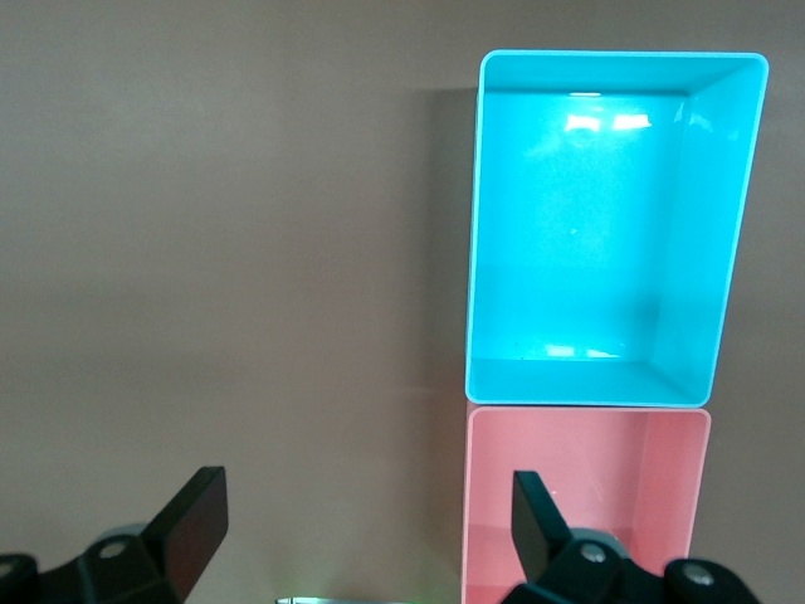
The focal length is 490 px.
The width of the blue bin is 0.25 meters.
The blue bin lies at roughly 0.52 meters from the camera.
